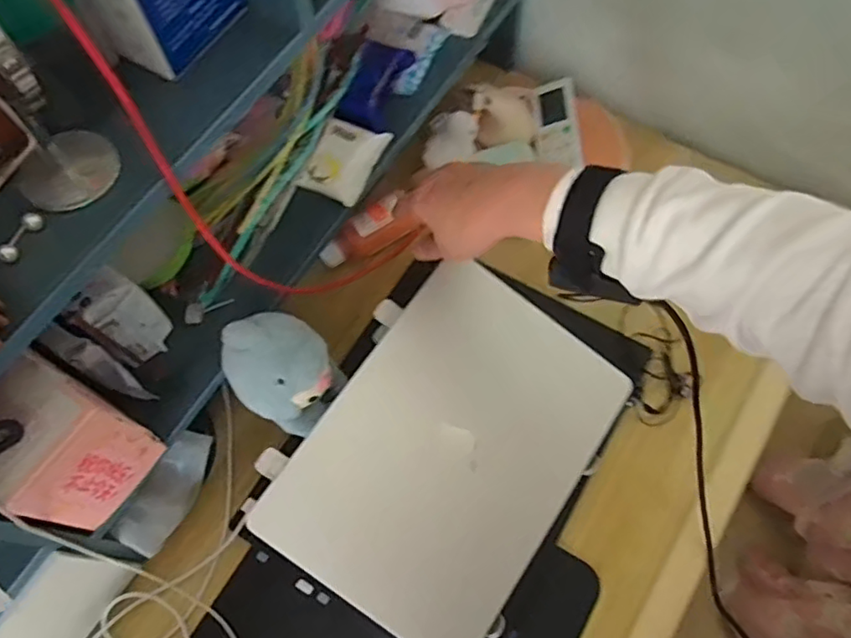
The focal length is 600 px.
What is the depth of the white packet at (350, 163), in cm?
57.7
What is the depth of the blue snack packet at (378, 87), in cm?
58.8
